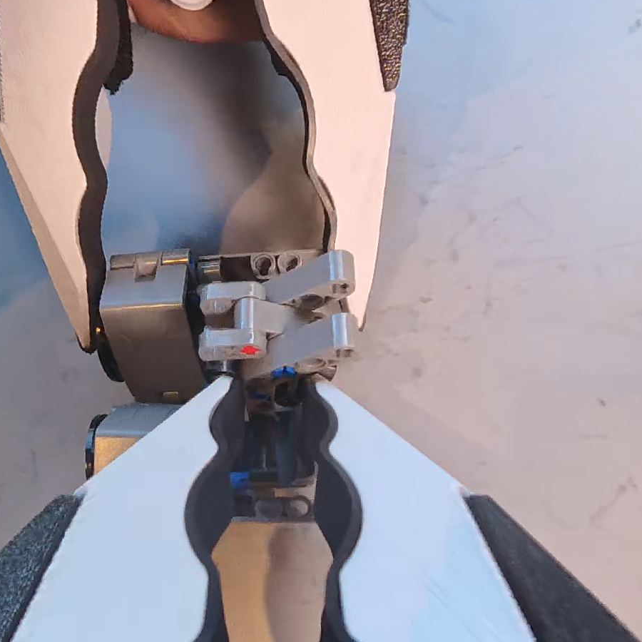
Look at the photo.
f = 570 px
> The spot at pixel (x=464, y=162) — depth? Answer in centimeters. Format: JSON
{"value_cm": 21.4}
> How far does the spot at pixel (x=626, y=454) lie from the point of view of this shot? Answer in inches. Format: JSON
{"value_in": 6.5}
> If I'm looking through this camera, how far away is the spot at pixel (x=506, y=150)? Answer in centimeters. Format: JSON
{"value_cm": 21.3}
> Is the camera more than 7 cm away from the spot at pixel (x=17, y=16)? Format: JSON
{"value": true}
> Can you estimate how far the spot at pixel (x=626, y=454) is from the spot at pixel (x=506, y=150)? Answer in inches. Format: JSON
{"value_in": 4.2}
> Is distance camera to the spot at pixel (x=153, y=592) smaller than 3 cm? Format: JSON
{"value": false}
